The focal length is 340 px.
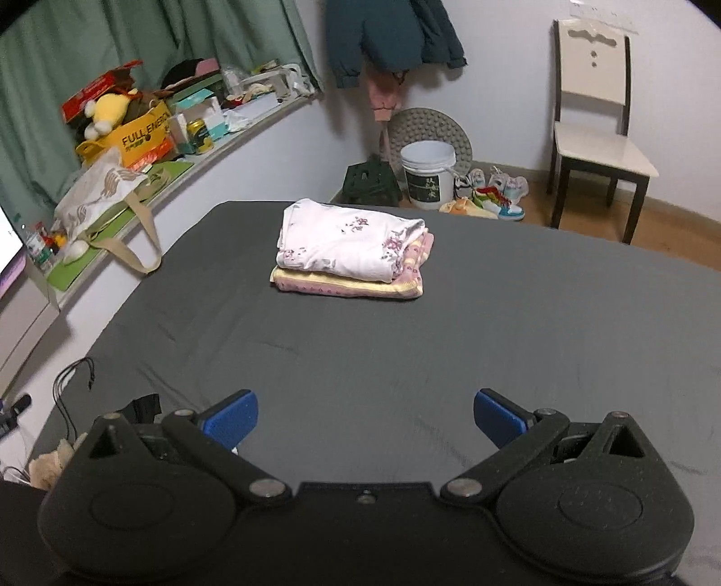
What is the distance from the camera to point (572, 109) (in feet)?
3.63

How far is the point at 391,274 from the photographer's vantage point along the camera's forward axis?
1.664 feet

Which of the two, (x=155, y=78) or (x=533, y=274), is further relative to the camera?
(x=155, y=78)

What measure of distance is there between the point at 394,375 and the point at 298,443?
0.16m

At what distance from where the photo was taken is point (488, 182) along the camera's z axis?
1418 mm

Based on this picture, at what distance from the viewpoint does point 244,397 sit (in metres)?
0.12

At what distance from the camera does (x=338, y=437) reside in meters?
0.43

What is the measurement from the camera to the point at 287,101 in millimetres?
1082

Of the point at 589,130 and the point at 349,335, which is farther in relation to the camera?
the point at 589,130

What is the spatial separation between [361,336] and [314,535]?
47.7 centimetres

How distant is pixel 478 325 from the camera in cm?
48.6

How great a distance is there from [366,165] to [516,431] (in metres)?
1.48

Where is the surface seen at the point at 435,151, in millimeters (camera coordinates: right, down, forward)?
(301, -708, 1341)

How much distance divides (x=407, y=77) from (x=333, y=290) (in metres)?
1.38

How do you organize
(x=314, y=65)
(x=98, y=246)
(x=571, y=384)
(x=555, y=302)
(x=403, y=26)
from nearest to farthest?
(x=571, y=384)
(x=555, y=302)
(x=98, y=246)
(x=403, y=26)
(x=314, y=65)

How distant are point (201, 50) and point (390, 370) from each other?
5.239ft

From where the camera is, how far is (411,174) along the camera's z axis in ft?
4.46

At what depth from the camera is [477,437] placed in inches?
15.25

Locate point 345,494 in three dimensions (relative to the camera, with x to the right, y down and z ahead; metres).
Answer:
(-0.004, 0.033, 0.056)

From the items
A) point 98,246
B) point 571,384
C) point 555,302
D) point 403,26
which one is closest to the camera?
point 571,384

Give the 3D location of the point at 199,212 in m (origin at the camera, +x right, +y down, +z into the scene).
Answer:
(-0.492, -0.298, 0.877)

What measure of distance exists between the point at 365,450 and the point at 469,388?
16.0 centimetres
